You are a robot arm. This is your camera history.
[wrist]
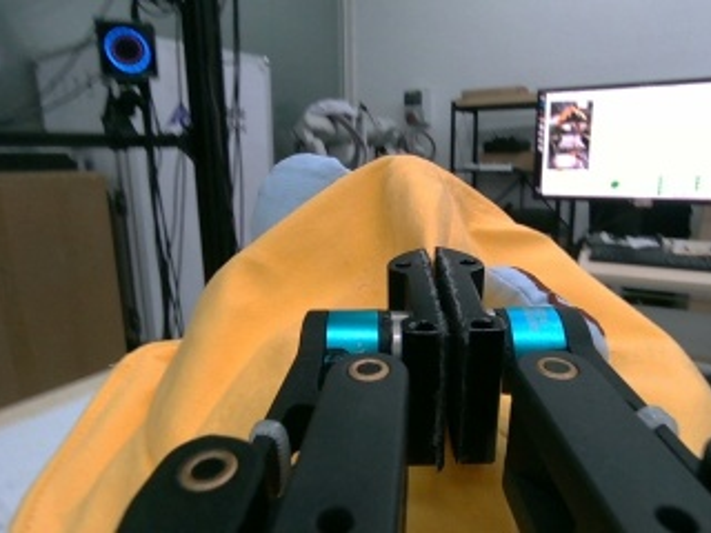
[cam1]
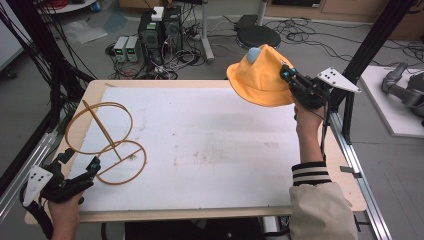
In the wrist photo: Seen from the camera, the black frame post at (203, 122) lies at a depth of 1.41 metres.
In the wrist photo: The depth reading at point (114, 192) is 1.99 metres.
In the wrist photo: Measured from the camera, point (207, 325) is 0.17 metres away.
